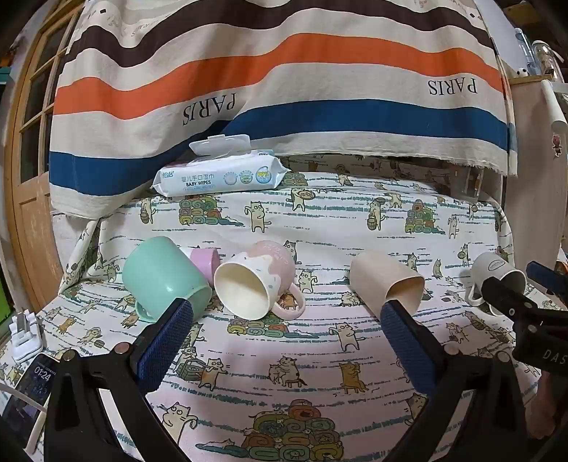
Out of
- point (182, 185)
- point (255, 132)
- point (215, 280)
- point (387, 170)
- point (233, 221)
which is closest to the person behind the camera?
point (215, 280)

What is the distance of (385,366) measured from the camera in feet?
0.605

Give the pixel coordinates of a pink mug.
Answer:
[257,279]

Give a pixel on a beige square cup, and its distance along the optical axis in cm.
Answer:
(385, 284), 24.9 cm

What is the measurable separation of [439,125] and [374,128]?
15.9 cm

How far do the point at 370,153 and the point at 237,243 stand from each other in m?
0.294

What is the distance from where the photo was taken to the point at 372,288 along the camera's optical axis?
275 millimetres

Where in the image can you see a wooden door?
[29, 174]

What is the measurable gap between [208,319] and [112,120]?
34.9cm

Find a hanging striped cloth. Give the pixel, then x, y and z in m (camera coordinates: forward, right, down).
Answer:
(286, 84), at (0.333, 0.004, -0.259)

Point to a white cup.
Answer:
(498, 274)

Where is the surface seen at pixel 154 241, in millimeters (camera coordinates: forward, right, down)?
(238, -157, 12)

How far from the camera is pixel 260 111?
358mm

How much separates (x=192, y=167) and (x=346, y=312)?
0.310m

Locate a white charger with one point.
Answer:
(25, 335)

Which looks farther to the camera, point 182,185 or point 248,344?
point 182,185

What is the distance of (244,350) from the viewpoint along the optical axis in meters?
0.217

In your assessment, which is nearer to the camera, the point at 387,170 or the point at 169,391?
the point at 169,391

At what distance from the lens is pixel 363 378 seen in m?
0.174

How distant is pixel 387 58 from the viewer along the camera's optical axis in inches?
11.94

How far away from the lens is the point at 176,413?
126 mm

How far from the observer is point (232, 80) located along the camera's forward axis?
0.332 m

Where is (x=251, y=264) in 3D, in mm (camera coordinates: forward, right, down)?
(252, -38, 39)
